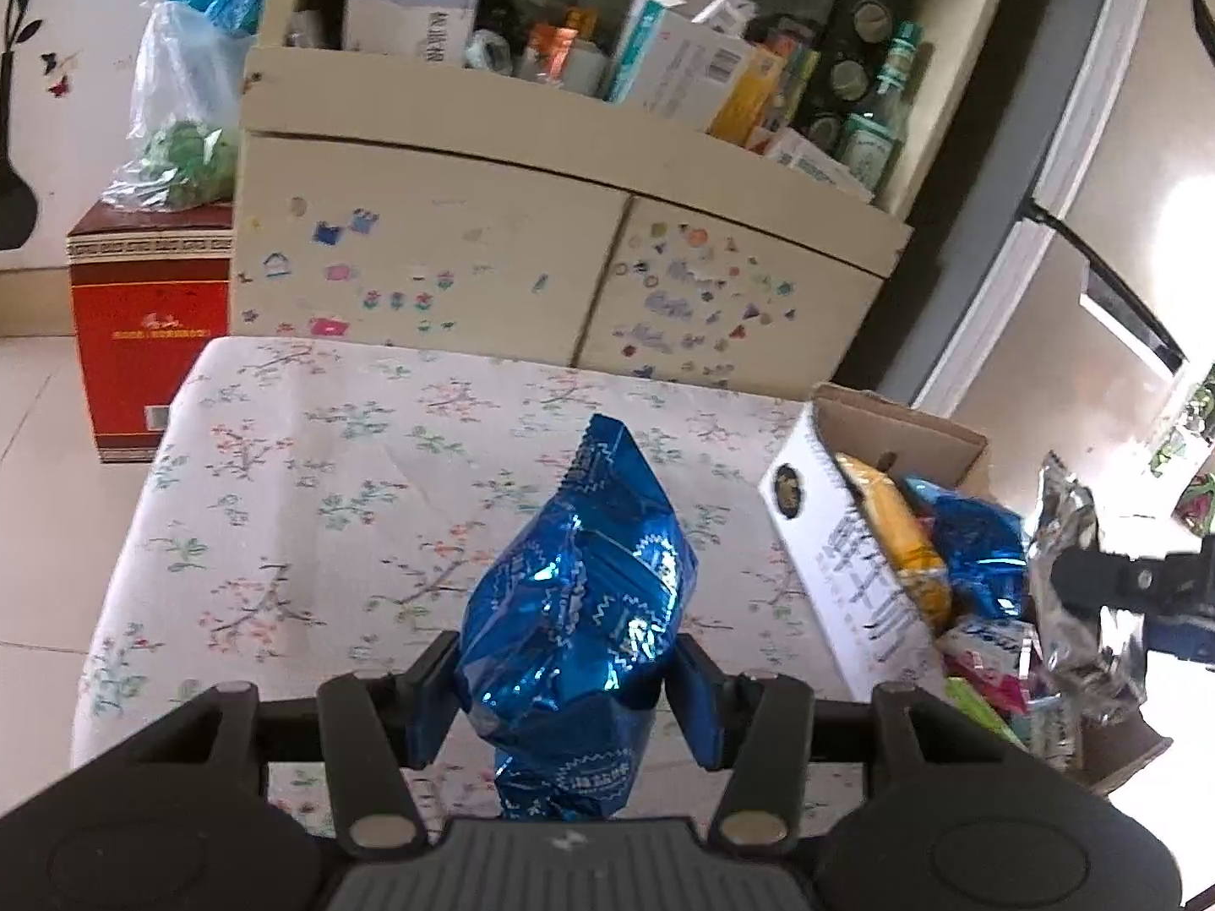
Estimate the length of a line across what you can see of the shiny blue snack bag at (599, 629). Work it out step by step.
Physical size ≈ 4.2 cm
Endpoints: (472, 591), (672, 651)
Size in the image = sqrt((672 - 472)^2 + (651 - 591)^2) = 209 px
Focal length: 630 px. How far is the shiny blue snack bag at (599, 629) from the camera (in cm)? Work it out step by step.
Distance from the camera = focal length * physical size / size in the image = 630 * 4.2 / 209 = 12.7 cm
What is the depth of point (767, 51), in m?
0.37
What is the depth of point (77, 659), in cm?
44.1
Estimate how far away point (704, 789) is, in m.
0.24
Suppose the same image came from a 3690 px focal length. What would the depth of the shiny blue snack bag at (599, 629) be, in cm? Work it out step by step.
Distance from the camera = focal length * physical size / size in the image = 3690 * 4.2 / 209 = 74.2 cm
